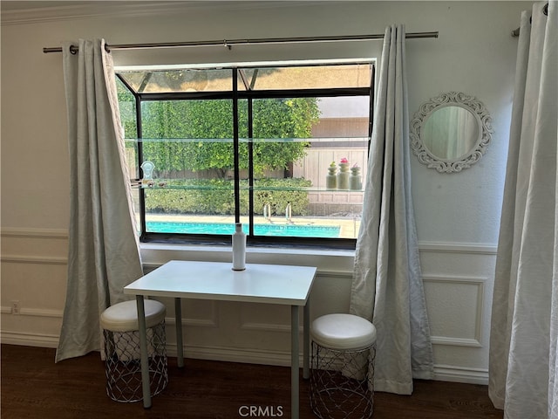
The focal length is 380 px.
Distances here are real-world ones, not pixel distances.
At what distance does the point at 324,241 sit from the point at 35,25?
8.05ft

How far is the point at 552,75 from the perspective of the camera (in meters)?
1.62

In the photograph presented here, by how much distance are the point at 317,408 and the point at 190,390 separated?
77cm

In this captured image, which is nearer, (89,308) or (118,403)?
(118,403)

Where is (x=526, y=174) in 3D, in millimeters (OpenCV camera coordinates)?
(1206, -172, 1877)

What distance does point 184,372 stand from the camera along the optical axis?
2506mm

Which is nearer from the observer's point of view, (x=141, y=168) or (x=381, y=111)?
(x=381, y=111)

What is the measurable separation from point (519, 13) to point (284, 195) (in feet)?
5.72

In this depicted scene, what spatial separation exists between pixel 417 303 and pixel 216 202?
1.52 meters

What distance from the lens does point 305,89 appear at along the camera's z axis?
2.62 metres

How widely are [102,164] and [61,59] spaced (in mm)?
806

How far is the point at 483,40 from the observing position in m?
2.19

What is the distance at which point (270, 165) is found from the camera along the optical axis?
8.91 feet

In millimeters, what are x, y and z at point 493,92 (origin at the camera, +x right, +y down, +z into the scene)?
(1228, -673, 2207)

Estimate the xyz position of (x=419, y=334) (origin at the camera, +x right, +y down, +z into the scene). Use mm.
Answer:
(853, 758, 2330)

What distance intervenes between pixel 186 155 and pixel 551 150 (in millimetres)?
2202

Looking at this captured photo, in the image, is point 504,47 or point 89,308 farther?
point 89,308

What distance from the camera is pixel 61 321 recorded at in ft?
9.27

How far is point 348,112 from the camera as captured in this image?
2.59 m

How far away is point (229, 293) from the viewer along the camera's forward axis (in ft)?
6.21

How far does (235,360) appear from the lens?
264 cm
